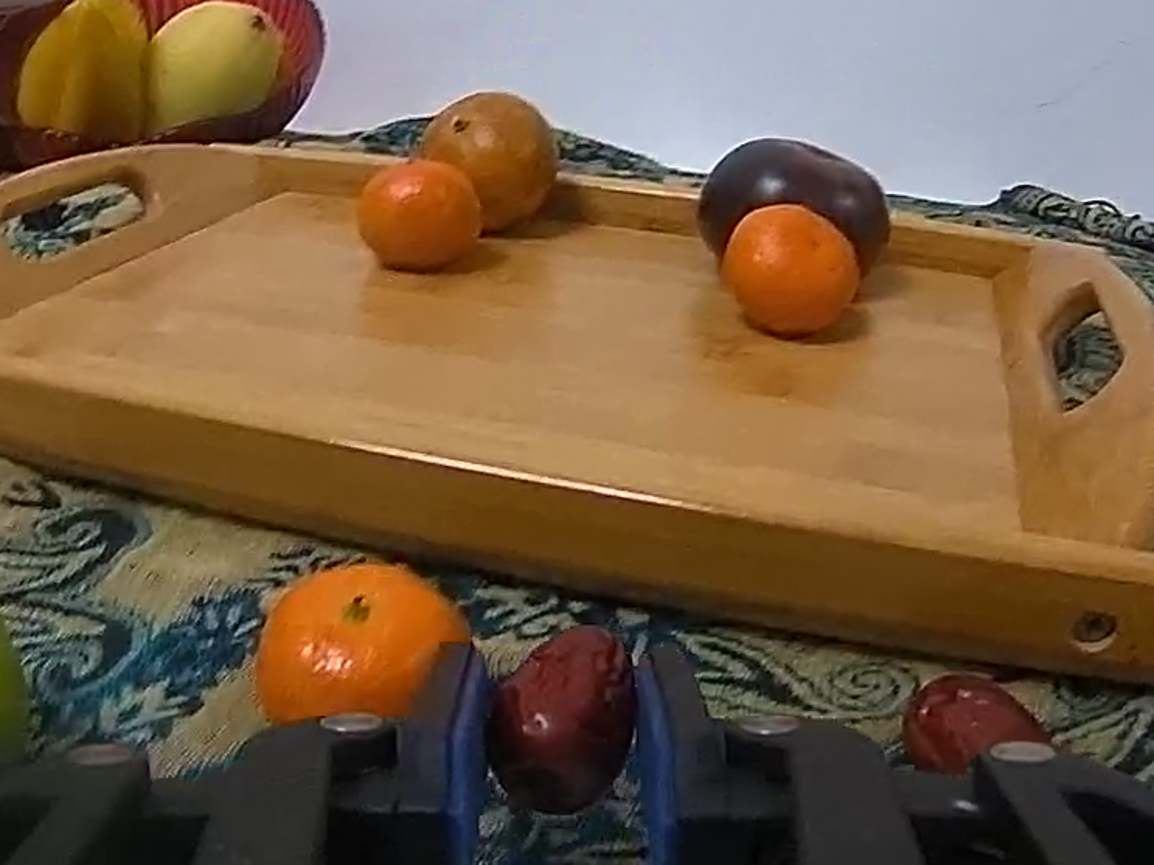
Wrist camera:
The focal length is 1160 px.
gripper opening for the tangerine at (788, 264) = 41 millimeters.
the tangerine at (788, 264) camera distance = 336 millimeters.
